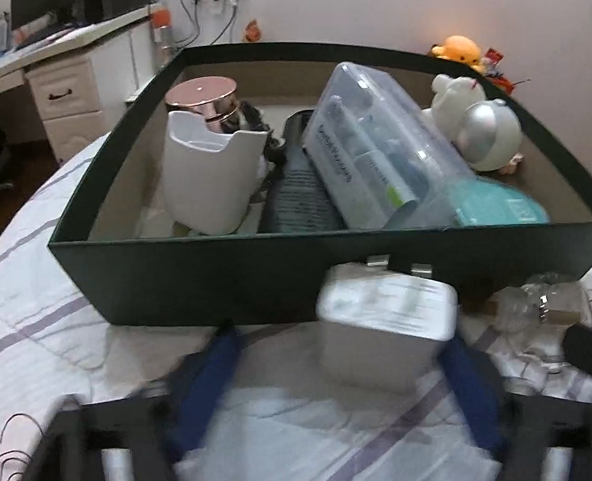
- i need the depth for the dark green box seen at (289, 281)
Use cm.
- Maybe 11.0 cm.
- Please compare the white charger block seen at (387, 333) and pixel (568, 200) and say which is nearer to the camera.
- The white charger block seen at (387, 333) is closer.
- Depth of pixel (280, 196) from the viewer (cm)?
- The camera is 17.2 cm from pixel (280, 196).
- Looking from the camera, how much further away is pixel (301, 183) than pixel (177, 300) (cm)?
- My estimate is 6.2 cm.
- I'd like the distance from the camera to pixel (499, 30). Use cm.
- Approximately 94.6 cm.
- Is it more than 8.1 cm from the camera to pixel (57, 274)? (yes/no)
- yes
